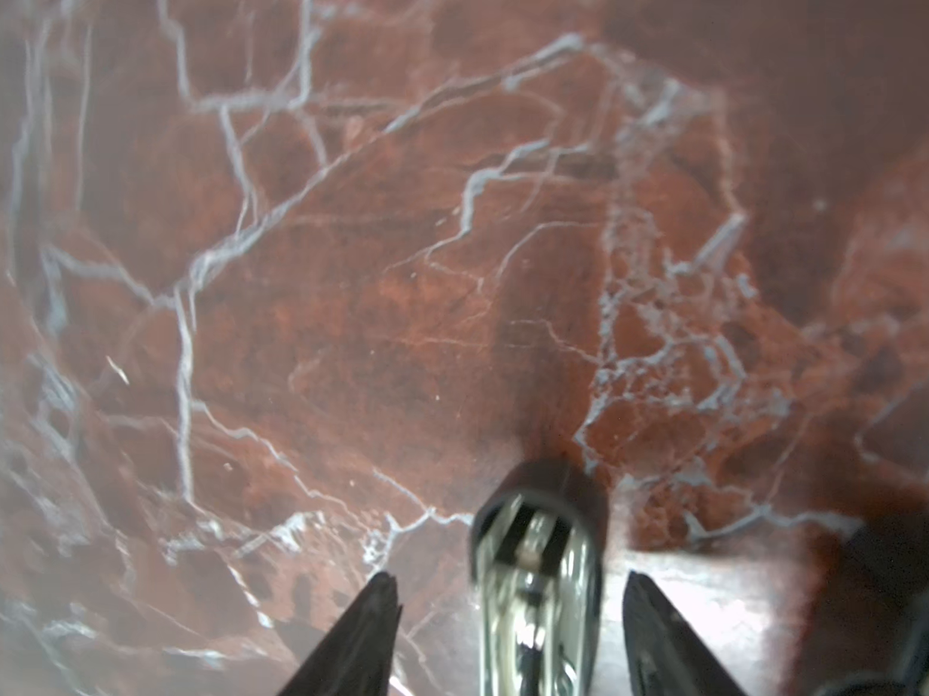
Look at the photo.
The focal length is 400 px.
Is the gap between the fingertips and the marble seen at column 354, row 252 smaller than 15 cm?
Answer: Yes.
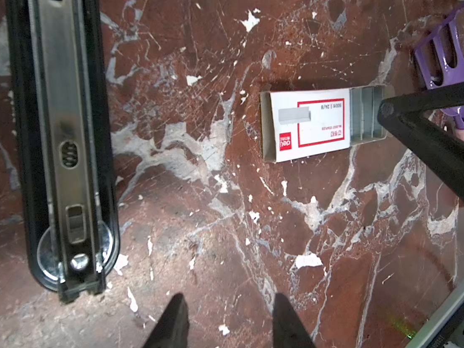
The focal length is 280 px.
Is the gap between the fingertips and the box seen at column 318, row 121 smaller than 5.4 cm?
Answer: No.
